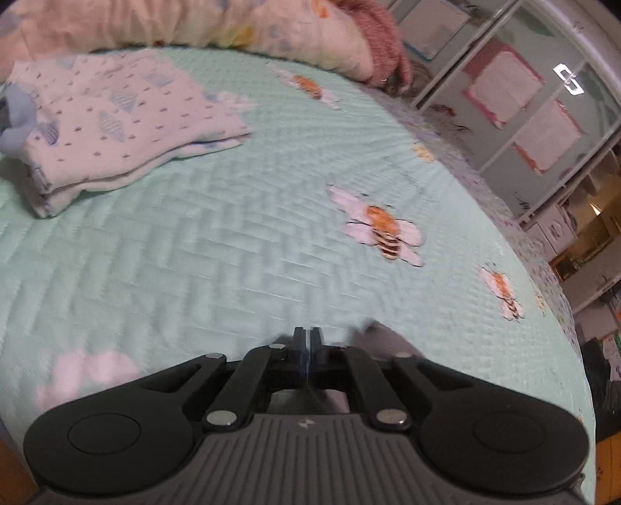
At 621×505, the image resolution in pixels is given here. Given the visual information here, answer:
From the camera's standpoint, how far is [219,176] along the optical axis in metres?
0.219

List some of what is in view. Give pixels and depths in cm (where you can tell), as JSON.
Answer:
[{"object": "pink towel", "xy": [384, 42], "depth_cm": 87.0}, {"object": "rolled floral quilt", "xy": [241, 27], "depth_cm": 37.9}, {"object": "bedspread", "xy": [241, 232], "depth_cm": 19.7}, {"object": "grey garment", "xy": [382, 338]}]

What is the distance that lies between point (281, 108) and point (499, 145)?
219.4 cm

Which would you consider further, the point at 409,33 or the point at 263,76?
the point at 409,33

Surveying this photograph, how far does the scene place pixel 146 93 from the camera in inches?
7.49

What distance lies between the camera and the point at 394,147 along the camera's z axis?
563mm

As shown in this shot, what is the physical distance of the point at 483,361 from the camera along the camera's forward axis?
273mm

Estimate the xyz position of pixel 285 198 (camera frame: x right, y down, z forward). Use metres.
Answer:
(-0.017, -0.055, 0.248)

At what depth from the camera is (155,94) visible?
0.195m

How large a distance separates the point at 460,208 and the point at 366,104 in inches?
14.75

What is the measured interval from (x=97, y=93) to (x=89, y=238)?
143 mm

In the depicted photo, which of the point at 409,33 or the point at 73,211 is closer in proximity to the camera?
the point at 73,211

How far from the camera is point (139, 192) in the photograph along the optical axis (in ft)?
0.548

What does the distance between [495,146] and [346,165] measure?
2.160 meters

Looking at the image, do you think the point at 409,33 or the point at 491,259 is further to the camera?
the point at 409,33

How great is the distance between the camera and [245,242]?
0.633 feet

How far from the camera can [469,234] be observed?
1.654ft

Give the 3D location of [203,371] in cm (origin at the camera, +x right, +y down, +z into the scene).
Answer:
(-3.2, 3.4, 8.2)
